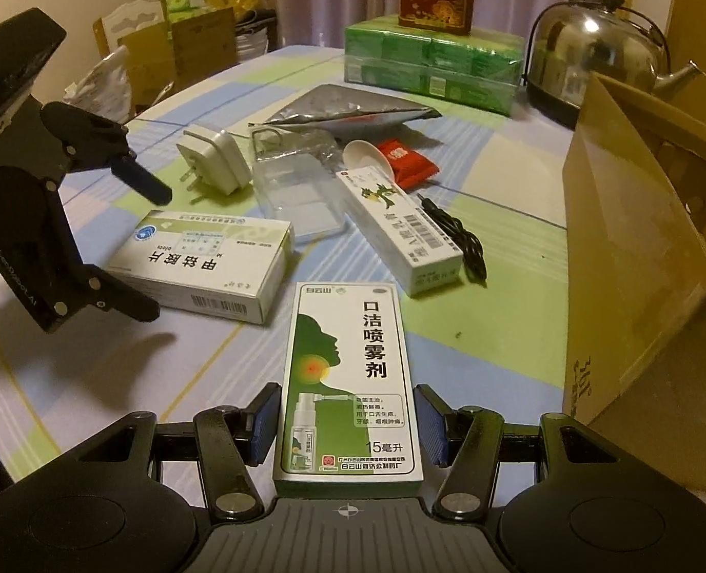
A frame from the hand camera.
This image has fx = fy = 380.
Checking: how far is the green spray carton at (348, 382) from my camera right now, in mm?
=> approximately 141 mm
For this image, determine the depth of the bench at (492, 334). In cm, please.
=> approximately 21.9 cm
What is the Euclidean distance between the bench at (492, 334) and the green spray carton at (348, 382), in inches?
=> approximately 4.5 in
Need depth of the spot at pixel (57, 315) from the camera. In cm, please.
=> approximately 14.9 cm
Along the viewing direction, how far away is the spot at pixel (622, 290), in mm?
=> approximately 147 mm
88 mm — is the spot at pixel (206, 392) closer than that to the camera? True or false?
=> false
